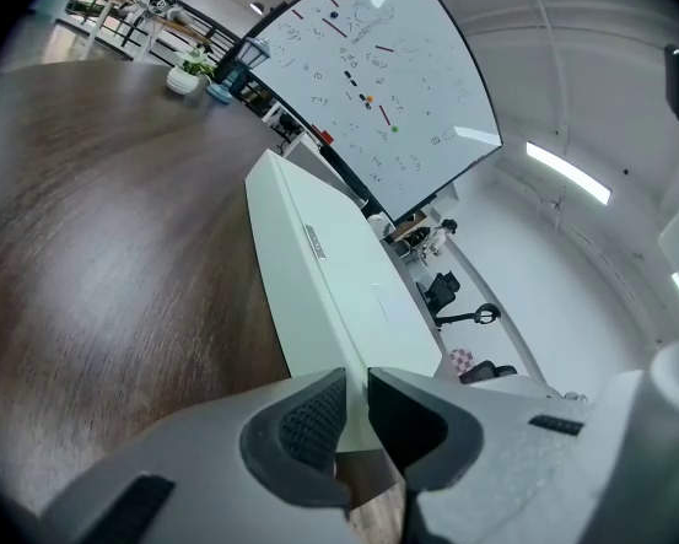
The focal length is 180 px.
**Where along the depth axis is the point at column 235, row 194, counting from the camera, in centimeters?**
19.9 cm from the camera.

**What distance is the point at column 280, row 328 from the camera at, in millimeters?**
136 mm from the camera.

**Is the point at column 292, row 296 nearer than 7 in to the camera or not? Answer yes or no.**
yes

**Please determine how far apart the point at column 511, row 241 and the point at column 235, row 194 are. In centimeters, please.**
379.6 cm or so.

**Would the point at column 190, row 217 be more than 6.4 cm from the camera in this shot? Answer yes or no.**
yes

